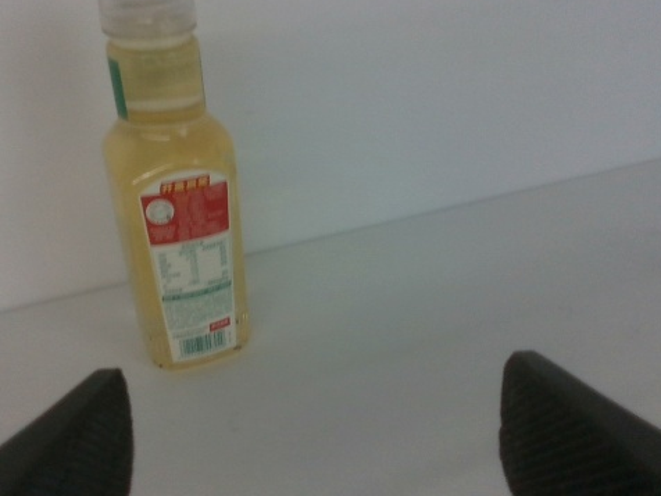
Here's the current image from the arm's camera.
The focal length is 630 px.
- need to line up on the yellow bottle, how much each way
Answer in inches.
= left: 2.5 and up: 0.5
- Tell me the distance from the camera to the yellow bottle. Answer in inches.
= 11.4
